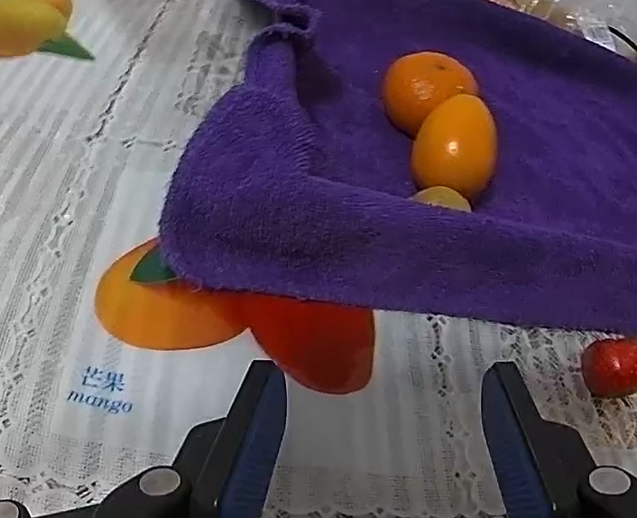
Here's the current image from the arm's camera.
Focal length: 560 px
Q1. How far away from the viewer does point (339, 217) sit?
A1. 14.7 cm.

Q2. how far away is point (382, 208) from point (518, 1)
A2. 30.4 cm.

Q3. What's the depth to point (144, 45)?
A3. 23.1 cm.

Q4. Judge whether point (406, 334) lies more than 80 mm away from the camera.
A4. Yep.

